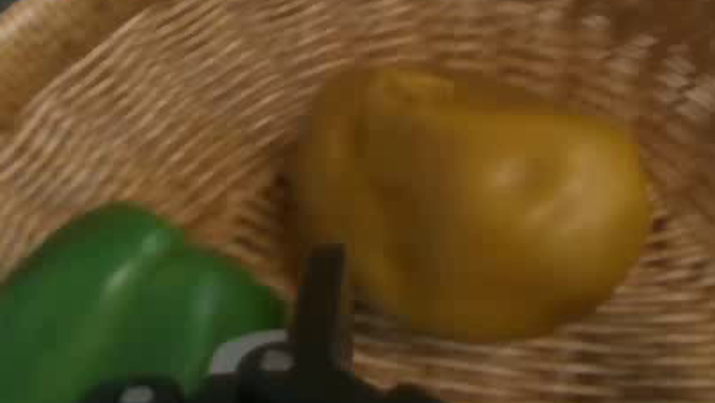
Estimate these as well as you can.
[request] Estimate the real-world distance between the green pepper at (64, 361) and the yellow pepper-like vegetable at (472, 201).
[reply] 9.0 cm
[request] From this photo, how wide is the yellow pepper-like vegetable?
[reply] 6.1 cm
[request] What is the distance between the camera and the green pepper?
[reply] 21.6 cm
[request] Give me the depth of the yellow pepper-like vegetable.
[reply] 23.5 cm
